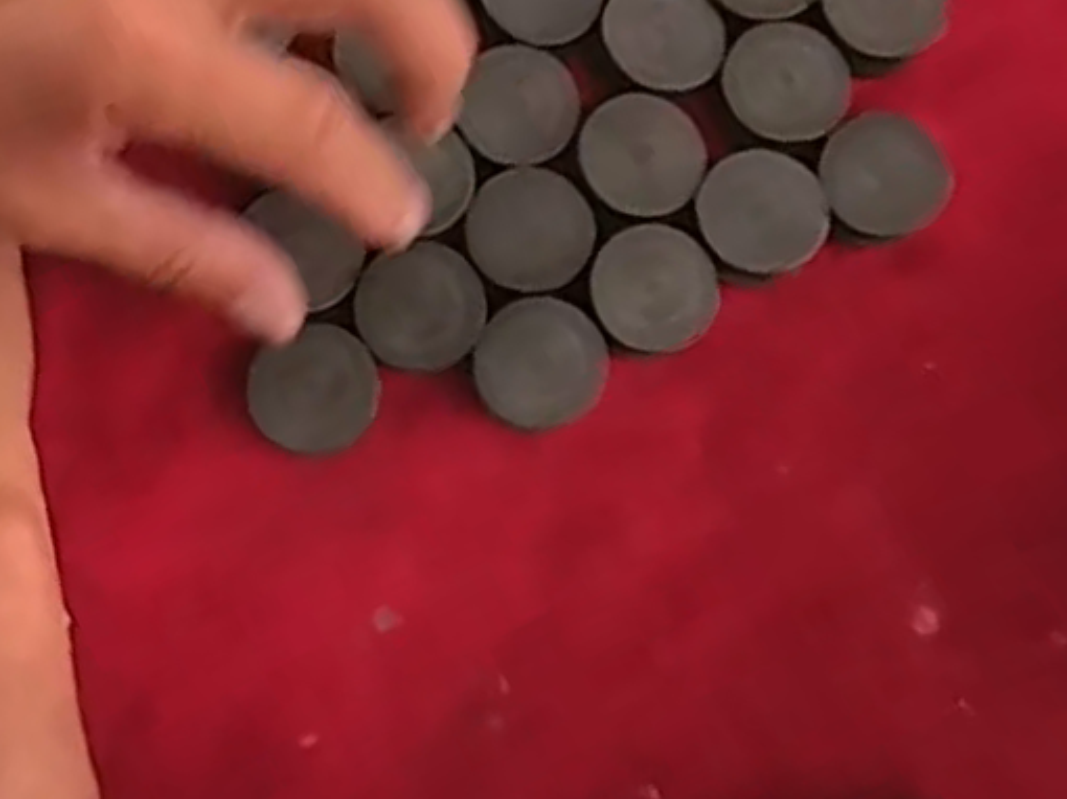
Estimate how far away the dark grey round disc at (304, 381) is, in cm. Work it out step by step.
Edges: (244, 389), (380, 389)
Physical span: about 3.4 cm
Apparent span = 380 - 244 = 136 px
Focal length: about 1320 px
Distance from the camera = focal length * physical span / apparent span = 1320 * 3.4 / 136 = 33.0 cm
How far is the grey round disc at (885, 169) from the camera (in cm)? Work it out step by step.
Edges: (818, 174), (952, 174)
Physical span: about 3.5 cm
Apparent span = 952 - 818 = 134 px
Distance from the camera = focal length * physical span / apparent span = 1320 * 3.5 / 134 = 34.5 cm
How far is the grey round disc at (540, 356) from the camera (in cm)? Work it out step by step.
Edges: (471, 364), (609, 364)
Physical span: about 3.5 cm
Apparent span = 609 - 471 = 138 px
Distance from the camera = focal length * physical span / apparent span = 1320 * 3.5 / 138 = 33.5 cm
